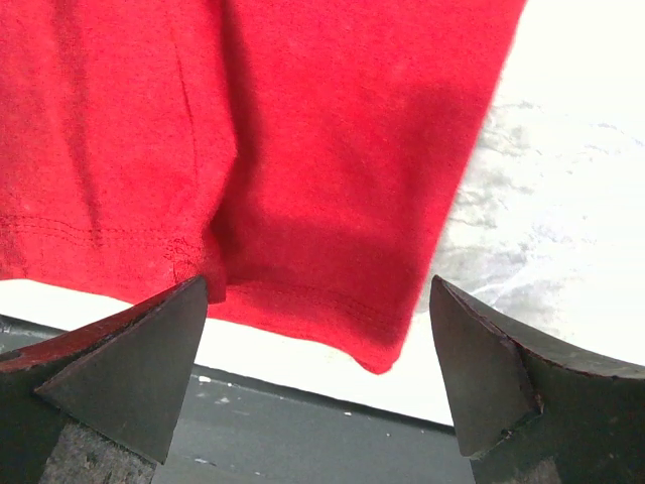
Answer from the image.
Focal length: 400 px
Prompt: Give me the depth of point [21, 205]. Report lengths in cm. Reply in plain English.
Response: Seen from the camera, point [21, 205] lies at a depth of 17.0 centimeters.

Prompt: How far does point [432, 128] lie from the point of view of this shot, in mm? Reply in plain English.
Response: In this image, the depth of point [432, 128] is roughly 146 millimeters.

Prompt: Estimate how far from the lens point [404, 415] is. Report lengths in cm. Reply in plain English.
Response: The estimated depth of point [404, 415] from the camera is 21.4 centimeters.

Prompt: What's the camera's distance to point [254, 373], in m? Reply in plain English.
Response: The estimated depth of point [254, 373] from the camera is 0.207 meters.

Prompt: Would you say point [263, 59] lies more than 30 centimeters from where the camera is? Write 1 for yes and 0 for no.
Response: 0

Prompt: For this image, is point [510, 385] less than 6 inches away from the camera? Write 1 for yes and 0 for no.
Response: 1

